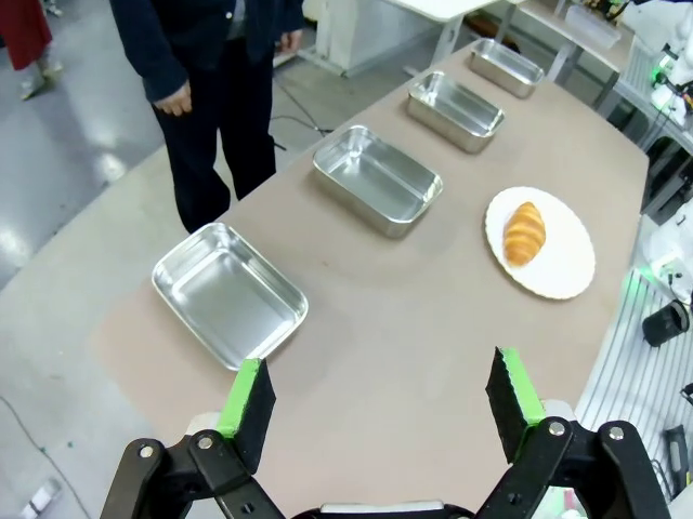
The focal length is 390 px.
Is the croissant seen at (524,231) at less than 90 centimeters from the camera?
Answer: yep
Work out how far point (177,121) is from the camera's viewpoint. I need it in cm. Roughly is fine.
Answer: 92 centimeters
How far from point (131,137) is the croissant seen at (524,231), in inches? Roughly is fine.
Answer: 77 inches
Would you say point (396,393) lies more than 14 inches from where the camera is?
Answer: yep
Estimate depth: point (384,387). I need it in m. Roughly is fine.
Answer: 0.48 meters
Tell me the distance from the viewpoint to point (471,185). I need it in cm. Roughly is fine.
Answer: 67 centimeters
